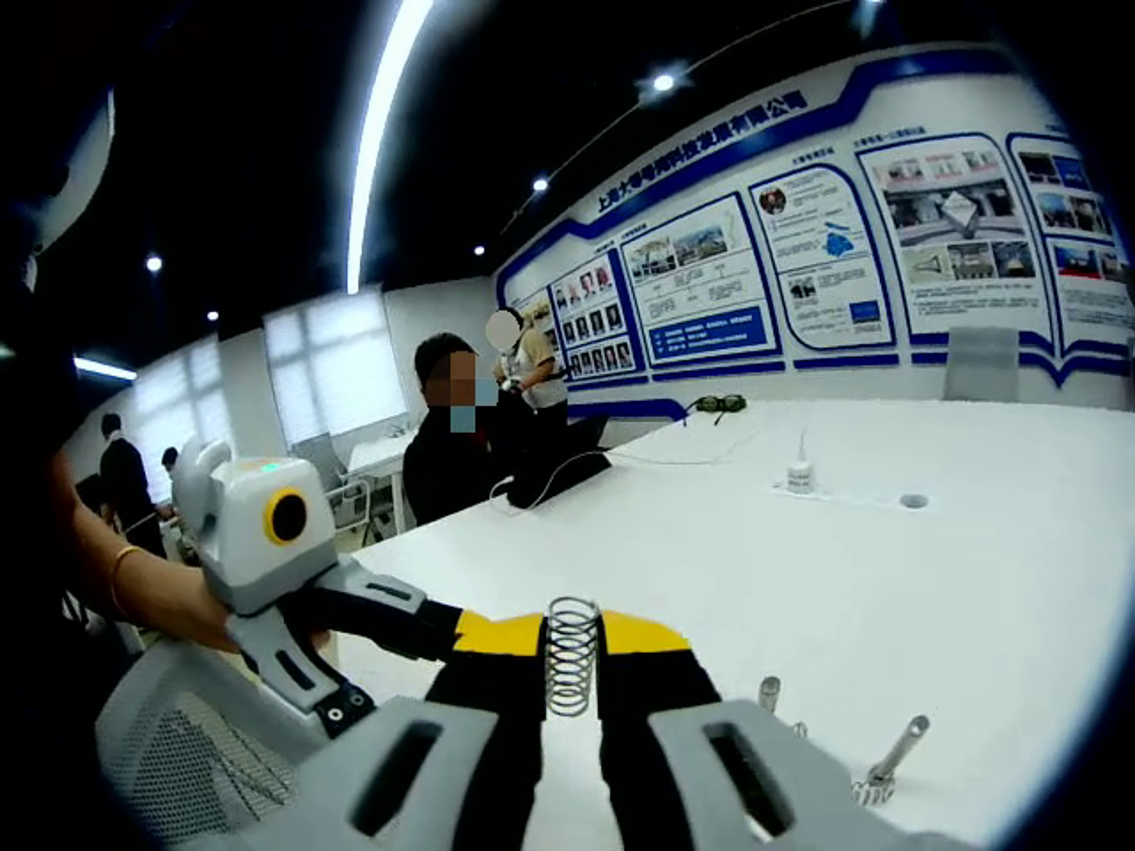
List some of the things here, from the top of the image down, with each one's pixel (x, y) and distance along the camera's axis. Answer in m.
- blue white wall poster: [825, 266], 1.557 m
- blue white wall poster: [697, 286], 2.329 m
- blue white wall poster: [589, 309], 3.322 m
- green sunglasses: [735, 403], 0.997 m
- white desk: [382, 458], 1.876 m
- black laptop: [543, 472], 0.686 m

